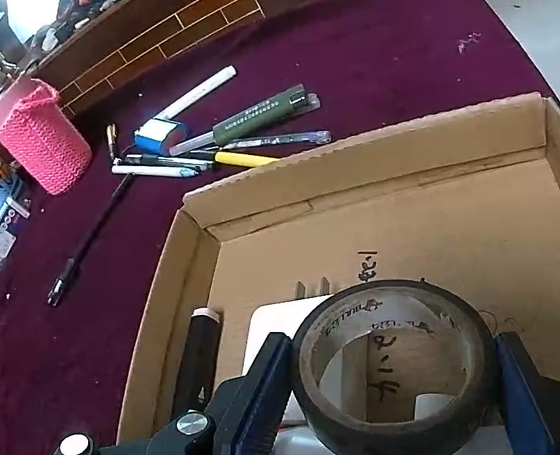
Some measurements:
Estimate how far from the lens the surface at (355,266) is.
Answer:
19.5 cm
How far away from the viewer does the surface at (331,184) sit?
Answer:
21.3 cm
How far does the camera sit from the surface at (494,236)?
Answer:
16.5 cm
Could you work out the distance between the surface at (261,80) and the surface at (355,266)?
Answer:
25.3 cm
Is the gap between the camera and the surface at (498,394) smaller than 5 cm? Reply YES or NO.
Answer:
NO
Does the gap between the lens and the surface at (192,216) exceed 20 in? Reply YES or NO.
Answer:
NO
